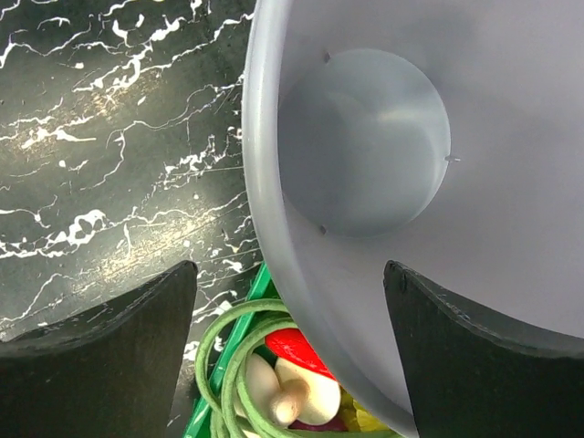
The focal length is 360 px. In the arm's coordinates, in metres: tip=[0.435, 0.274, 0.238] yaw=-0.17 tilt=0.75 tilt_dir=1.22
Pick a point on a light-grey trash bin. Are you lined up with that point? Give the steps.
Light-grey trash bin: at (414, 128)
Where the gripper would land if lowered straight down: (291, 269)
Error right in the picture: about 0.165 m
Error up in the picture: about 0.085 m
Picture right, in the arm's axes = (cos(yaw), sin(yaw)) = (cos(-0.17), sin(-0.17)) = (0.986, -0.169)
Picture up, in the arm's axes = (-sin(yaw), cos(yaw)) = (0.169, 0.986)
Move = error right * picture right + error up * picture up = 0.165 * (0.986, -0.169) + 0.085 * (0.169, 0.986) = (0.177, 0.056) m
New position = tip + move = (0.435, 0.274) + (0.177, 0.056) = (0.612, 0.330) m
Length of the move = sqrt(0.177^2 + 0.056^2) = 0.186 m
Lined up (within 0.02 m)? 0.186 >= 0.02, so no
